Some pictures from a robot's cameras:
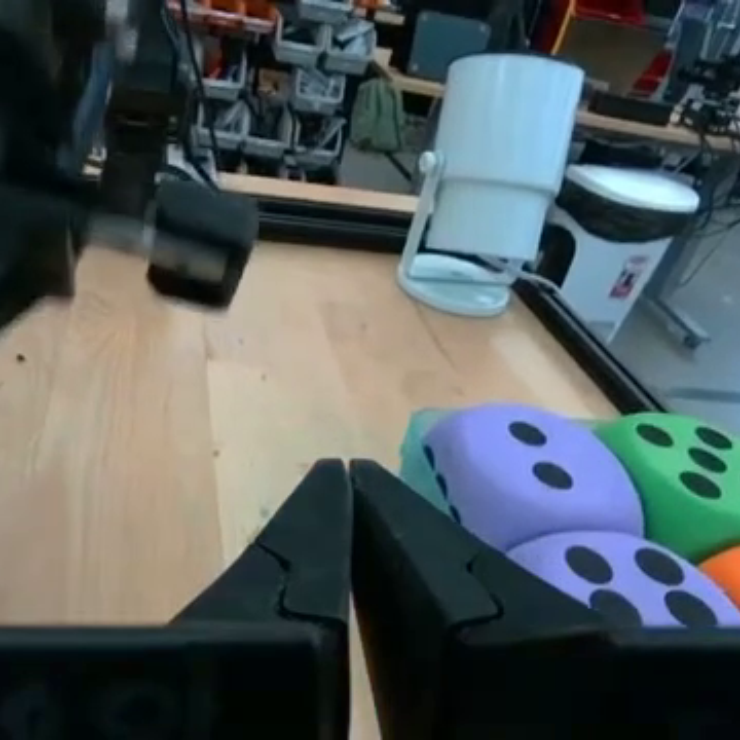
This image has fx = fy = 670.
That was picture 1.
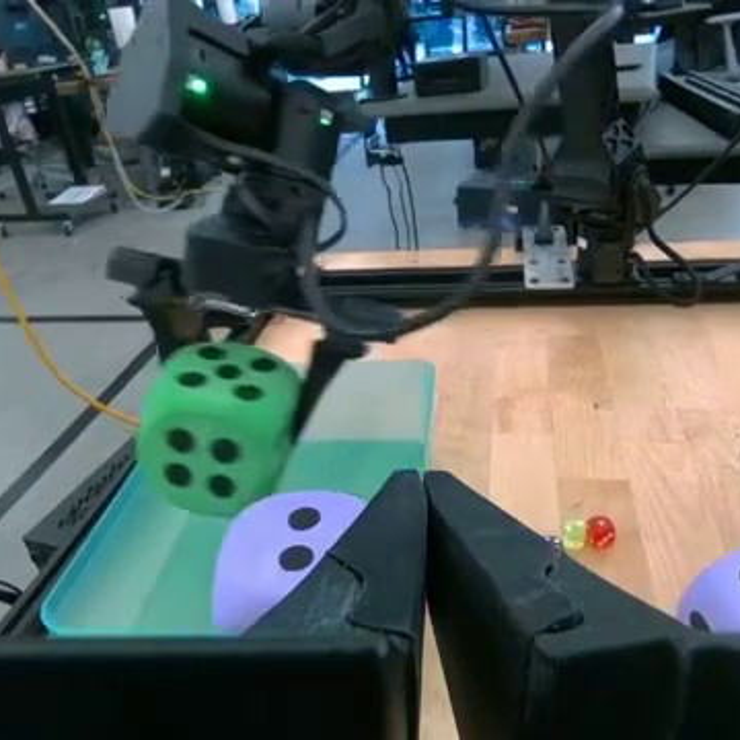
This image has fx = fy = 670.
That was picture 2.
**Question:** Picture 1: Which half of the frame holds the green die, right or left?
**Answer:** right

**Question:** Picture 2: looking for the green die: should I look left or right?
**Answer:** left

